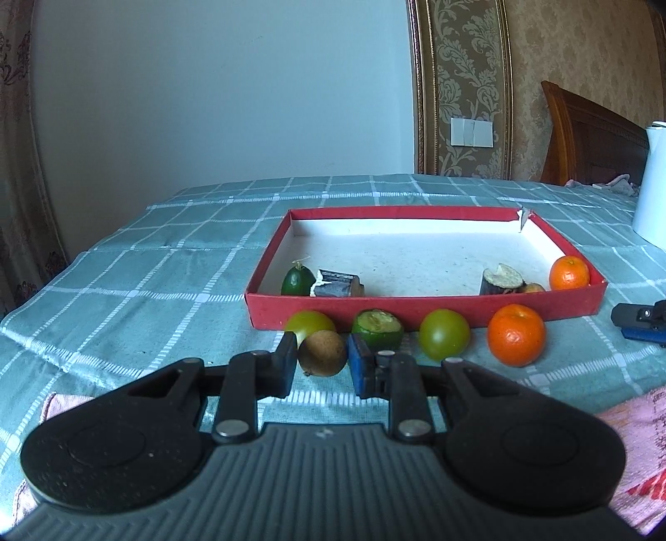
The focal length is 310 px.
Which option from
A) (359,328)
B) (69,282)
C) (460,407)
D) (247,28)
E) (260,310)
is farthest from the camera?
(247,28)

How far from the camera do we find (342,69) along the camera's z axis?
75.1cm

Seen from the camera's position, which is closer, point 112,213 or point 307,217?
point 307,217

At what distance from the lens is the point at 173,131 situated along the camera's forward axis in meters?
0.765

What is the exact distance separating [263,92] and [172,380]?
2.816 ft

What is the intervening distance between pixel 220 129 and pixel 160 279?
636 mm

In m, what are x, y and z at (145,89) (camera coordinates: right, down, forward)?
(-0.520, -0.509, 0.690)

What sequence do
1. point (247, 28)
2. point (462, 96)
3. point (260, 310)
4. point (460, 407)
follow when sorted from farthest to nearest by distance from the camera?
point (462, 96) > point (247, 28) > point (260, 310) > point (460, 407)

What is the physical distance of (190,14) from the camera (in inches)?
24.19

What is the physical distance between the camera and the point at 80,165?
2.369 ft

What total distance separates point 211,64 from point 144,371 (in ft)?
2.759

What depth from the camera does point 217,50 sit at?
0.684 metres

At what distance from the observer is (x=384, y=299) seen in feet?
0.654

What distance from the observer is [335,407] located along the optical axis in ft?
0.536

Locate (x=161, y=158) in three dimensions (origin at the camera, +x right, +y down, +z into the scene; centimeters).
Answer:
(-48.0, -31.3, 79.2)

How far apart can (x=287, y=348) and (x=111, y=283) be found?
29.9 centimetres

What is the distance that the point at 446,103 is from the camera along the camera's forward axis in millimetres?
780

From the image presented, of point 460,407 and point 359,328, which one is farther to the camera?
point 359,328

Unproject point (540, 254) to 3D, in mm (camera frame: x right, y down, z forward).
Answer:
(255, -11, 299)

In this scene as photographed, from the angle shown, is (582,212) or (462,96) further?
(462,96)

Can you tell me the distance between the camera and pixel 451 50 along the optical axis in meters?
0.706

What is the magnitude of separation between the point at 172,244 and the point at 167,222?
0.110m

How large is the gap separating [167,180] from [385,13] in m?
0.822
